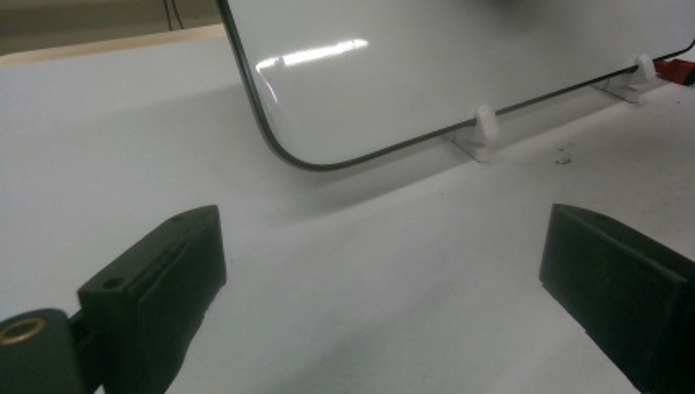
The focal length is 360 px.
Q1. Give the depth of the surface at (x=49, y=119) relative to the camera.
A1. 256 millimeters.

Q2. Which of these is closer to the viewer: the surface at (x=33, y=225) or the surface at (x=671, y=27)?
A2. The surface at (x=33, y=225).

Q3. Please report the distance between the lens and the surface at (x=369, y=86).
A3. 192 millimeters.

